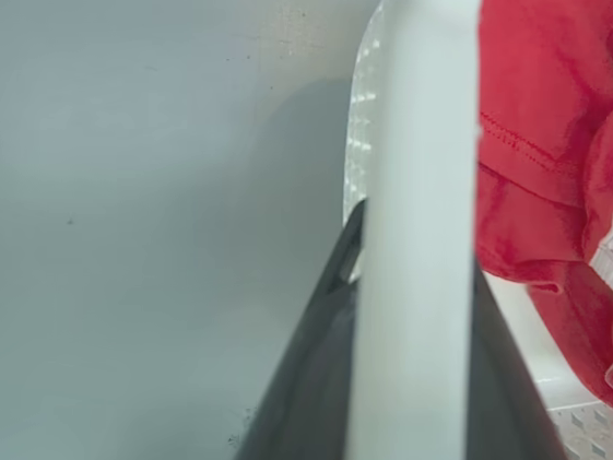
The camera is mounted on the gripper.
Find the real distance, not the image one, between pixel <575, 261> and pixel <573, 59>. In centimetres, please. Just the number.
7.5
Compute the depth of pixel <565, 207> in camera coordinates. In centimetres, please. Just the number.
18.2
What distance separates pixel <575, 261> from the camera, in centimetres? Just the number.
18.8
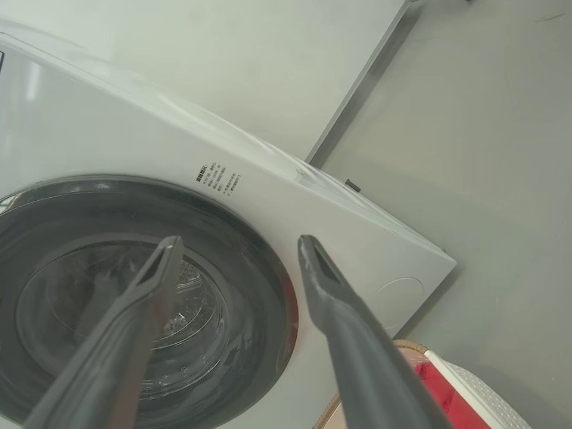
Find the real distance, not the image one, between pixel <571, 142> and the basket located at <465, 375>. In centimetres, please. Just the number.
37.4
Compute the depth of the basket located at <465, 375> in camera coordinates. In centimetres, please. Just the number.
35.2
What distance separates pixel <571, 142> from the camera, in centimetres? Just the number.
46.4
